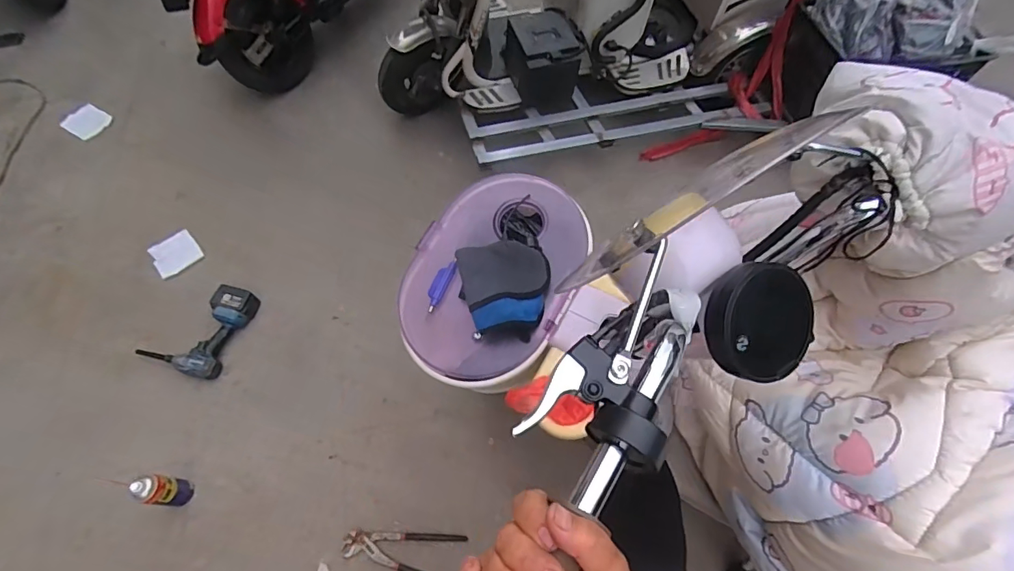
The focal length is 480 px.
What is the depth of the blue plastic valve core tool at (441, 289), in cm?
75.6
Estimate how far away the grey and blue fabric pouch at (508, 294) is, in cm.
73.3
